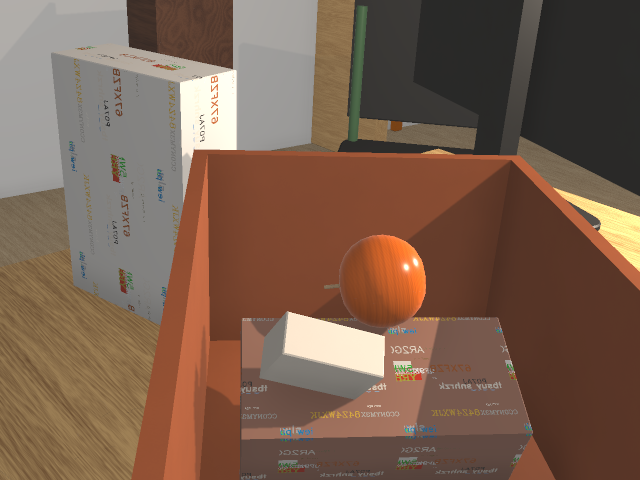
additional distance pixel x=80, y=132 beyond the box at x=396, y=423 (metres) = 0.19
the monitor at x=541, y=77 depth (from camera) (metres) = 0.85
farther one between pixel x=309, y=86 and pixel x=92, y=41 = pixel x=309, y=86
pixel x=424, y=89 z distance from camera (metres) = 2.00
